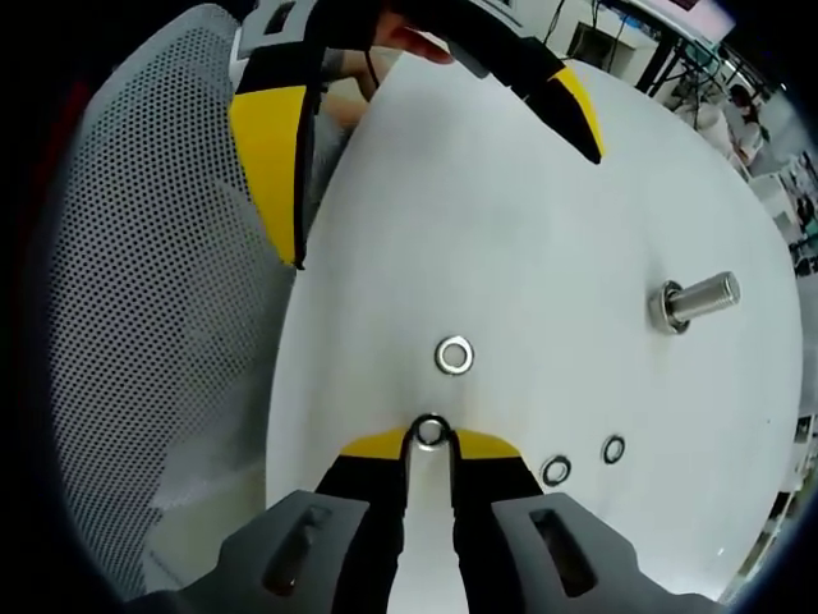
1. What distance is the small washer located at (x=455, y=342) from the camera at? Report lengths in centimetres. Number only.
13.3
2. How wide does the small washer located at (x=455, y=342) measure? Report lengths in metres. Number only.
0.019
